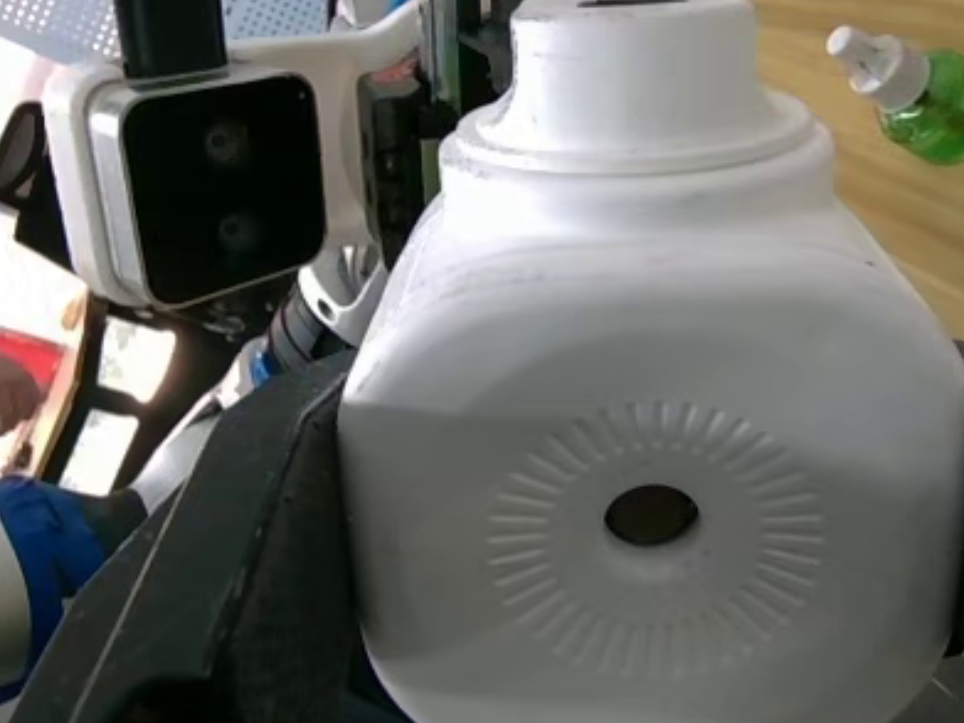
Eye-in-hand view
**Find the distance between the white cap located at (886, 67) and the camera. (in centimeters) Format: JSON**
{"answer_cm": 38.9}

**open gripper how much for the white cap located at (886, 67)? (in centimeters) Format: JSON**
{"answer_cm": 2.5}

